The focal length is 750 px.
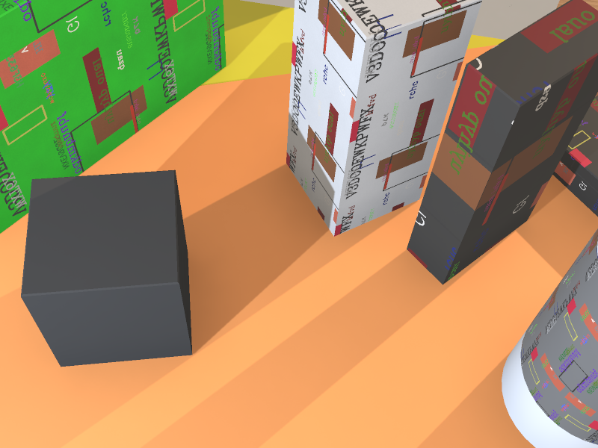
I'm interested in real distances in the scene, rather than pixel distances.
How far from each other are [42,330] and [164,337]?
2.65 inches

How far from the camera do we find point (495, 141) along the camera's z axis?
0.376 metres

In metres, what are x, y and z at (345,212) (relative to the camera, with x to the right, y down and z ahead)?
(0.031, -0.008, 0.493)

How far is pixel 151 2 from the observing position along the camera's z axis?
1.581 ft

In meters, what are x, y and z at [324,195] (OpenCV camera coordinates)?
(0.017, -0.019, 0.499)

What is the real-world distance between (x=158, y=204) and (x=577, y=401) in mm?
241

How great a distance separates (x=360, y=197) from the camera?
1.596 feet

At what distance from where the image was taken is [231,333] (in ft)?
1.542

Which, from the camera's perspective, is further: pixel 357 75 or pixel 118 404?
pixel 118 404

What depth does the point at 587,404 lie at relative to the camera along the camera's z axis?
374 mm

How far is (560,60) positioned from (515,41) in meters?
0.024

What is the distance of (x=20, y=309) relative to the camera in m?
0.472

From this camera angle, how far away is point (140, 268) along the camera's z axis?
1.269ft

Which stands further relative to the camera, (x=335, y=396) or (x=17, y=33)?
(x=335, y=396)

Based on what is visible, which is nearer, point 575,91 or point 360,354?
point 575,91

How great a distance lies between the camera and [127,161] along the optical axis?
540mm

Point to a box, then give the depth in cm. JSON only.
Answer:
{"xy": [506, 137], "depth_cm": 36.9}

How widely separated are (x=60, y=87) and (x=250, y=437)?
242 mm
